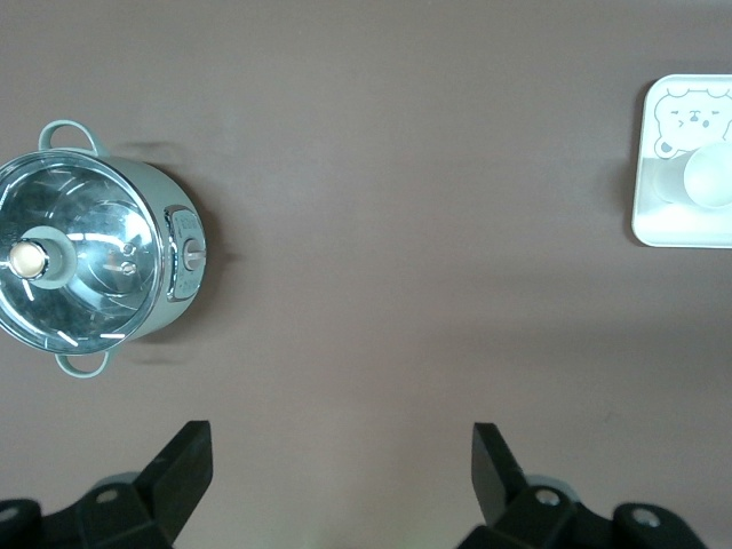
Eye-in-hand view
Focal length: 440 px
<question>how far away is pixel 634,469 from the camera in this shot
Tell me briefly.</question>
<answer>Looks like 64.8 cm.</answer>
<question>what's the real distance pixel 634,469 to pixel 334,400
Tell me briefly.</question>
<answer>roughly 45.4 cm</answer>
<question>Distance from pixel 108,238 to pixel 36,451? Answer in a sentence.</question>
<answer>That's roughly 40.2 cm.</answer>
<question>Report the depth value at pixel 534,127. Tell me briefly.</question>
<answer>Close to 59.3 cm.</answer>
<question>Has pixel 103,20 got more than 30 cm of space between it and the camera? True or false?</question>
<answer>True</answer>
